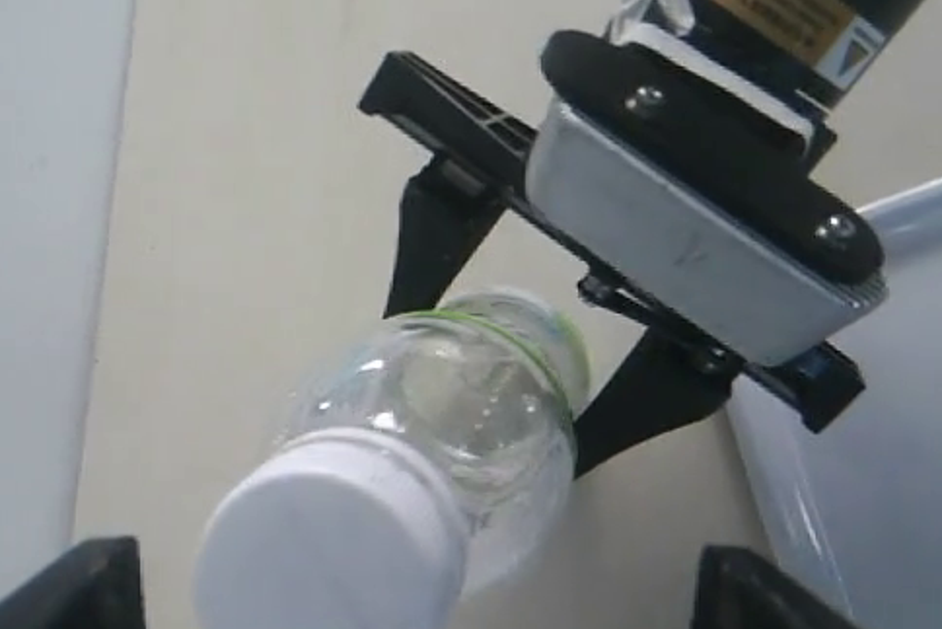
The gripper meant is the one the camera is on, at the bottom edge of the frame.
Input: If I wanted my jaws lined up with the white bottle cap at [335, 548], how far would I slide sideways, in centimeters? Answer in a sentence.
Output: In the left-right direction, the white bottle cap at [335, 548] is displaced from the claw by 1.3 cm left.
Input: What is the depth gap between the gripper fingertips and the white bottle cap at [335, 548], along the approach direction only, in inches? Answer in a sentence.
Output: Looking down the gripper's axis, the fingertips are behind the white bottle cap at [335, 548] by 0.6 in.
